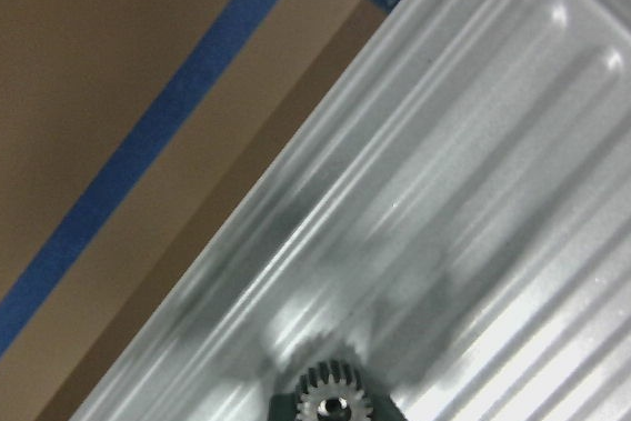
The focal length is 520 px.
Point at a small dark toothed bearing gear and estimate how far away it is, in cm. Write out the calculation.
Location: (333, 403)
Edge pixels: (298, 415), (363, 391)
Apparent size = sqrt((363 - 298)^2 + (415 - 391)^2) = 69 px
True size ≈ 1.9 cm
Distance = focal length * true size / apparent size = 520 * 1.9 / 69 = 14.3 cm
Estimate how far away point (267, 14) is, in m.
0.136
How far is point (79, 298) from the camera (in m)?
0.151
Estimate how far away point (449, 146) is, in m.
0.138
